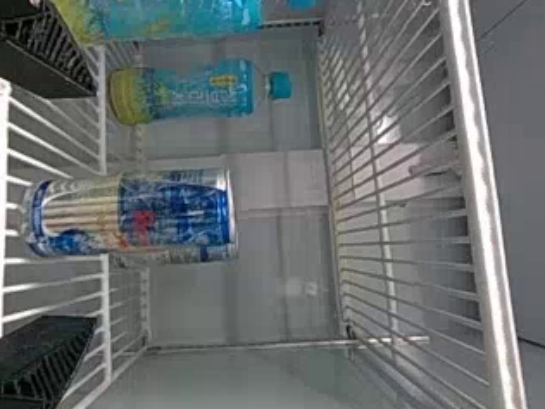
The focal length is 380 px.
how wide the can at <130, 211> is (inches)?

The can at <130, 211>: about 1.9in.

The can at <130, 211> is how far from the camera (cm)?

About 22.7cm.

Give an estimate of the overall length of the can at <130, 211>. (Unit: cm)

That's around 13.0cm.

